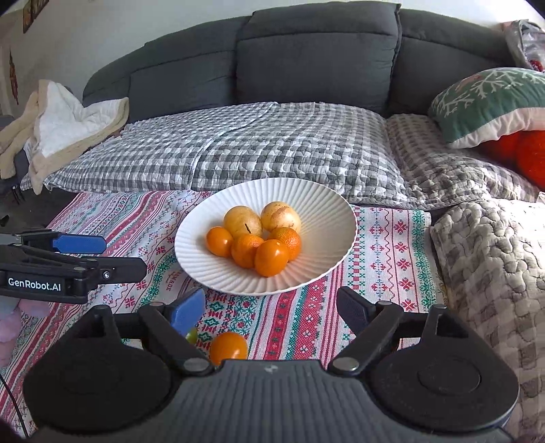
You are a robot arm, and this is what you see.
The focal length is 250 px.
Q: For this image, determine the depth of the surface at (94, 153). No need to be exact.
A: 66 cm.
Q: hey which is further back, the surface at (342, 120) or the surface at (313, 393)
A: The surface at (342, 120).
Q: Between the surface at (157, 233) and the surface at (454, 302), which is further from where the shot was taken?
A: The surface at (157, 233).
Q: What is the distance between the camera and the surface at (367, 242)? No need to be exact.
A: 29 cm.
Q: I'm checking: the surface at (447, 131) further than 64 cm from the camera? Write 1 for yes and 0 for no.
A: 0
